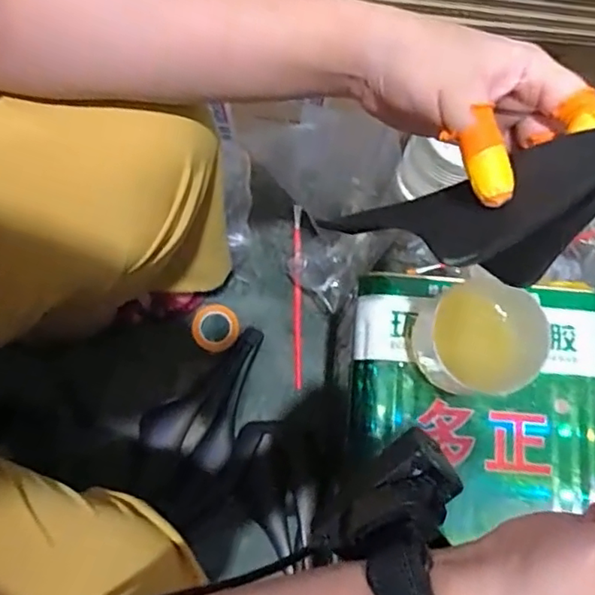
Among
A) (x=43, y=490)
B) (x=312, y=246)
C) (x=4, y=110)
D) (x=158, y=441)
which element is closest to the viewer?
(x=4, y=110)

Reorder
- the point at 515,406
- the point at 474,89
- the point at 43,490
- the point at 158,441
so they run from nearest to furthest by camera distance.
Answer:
the point at 474,89, the point at 43,490, the point at 515,406, the point at 158,441

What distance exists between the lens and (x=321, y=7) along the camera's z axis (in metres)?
0.301

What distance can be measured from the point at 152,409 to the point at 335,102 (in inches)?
17.13

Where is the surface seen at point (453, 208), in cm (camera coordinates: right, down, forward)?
(8.9, -5.1, 31.6)

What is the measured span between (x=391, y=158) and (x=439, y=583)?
0.477 metres

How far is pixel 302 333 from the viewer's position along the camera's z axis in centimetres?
74.3

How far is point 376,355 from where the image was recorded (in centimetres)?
50.6

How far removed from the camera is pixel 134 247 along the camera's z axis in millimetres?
383

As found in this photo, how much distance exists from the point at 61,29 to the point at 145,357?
474 millimetres

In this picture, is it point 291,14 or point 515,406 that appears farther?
point 515,406

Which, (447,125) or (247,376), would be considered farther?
(247,376)

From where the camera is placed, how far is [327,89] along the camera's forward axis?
0.323 metres

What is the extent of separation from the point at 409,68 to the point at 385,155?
328 millimetres

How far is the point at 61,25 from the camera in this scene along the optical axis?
299 mm

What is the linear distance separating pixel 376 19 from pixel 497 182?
4.34 inches

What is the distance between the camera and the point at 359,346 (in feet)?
1.688

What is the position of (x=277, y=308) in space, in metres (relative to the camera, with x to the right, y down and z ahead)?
(-0.027, 0.015, 0.751)

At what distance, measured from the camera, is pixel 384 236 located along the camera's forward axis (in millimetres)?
674

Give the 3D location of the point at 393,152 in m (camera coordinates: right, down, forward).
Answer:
(0.104, -0.157, 0.602)

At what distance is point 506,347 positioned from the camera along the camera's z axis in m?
0.436

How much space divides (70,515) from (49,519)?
1.2 cm

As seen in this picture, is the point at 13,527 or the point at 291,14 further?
the point at 13,527
